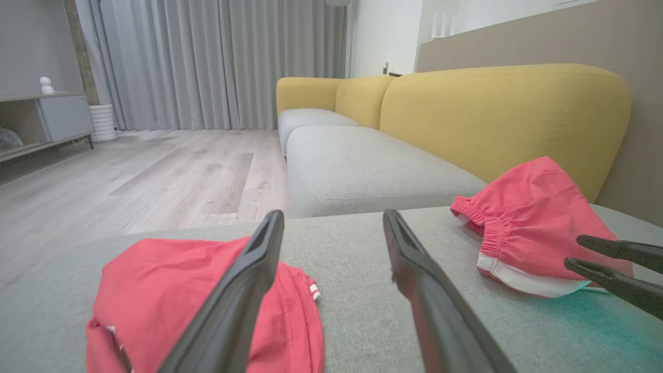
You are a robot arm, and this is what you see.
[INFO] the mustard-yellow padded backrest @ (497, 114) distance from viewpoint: 77 cm
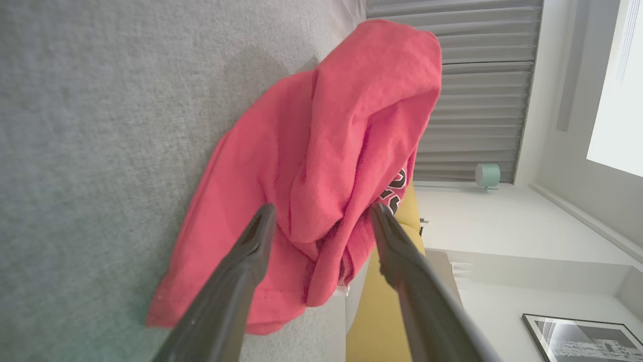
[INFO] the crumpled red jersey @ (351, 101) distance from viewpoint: 12 cm
